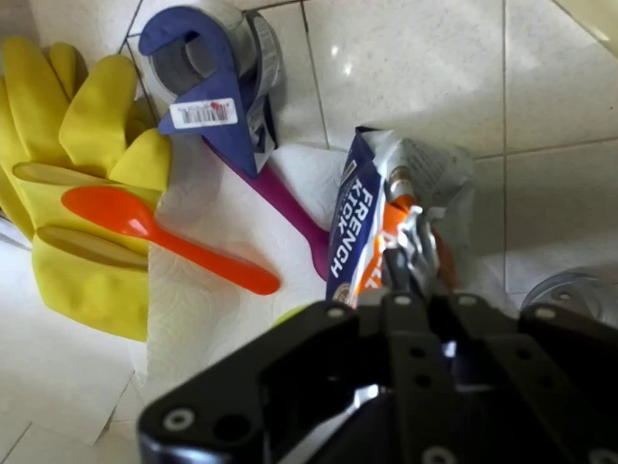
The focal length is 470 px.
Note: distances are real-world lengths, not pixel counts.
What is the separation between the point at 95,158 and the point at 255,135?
94mm

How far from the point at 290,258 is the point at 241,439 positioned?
25.8 centimetres

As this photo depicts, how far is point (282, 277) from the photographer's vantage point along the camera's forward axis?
0.354 meters

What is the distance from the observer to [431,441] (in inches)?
2.81

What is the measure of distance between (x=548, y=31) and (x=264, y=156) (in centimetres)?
17.2

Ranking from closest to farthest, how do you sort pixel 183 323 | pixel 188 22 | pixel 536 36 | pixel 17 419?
1. pixel 188 22
2. pixel 536 36
3. pixel 183 323
4. pixel 17 419

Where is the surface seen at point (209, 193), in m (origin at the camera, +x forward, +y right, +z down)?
(0.318, -0.066, -0.026)

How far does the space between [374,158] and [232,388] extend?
13.6 centimetres

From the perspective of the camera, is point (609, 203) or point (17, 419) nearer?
point (609, 203)

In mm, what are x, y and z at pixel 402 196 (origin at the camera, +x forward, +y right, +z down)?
(180, 36, -13)

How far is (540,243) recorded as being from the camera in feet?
1.047

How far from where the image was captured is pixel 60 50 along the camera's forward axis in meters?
0.283

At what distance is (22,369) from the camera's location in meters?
0.427

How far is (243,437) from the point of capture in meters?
0.087

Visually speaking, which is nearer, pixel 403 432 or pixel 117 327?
pixel 403 432

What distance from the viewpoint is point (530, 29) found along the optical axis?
257 mm

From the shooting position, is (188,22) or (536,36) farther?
(536,36)

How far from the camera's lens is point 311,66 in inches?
11.02

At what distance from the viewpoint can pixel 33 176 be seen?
10.74 inches

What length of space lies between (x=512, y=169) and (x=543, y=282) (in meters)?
0.090

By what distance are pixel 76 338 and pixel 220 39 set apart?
300 millimetres

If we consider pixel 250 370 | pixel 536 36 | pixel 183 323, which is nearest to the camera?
pixel 250 370

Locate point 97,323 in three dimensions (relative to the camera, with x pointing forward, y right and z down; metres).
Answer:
(0.358, -0.159, 0.068)
